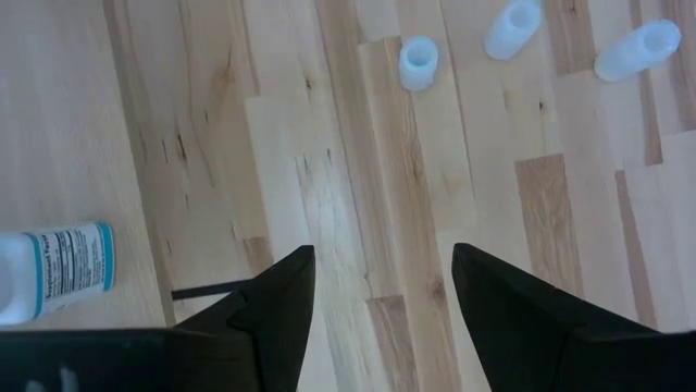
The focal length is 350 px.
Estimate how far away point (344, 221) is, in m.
0.374
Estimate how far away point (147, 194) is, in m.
0.249
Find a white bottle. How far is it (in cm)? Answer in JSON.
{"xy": [57, 261], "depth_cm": 20.2}
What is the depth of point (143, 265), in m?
0.243
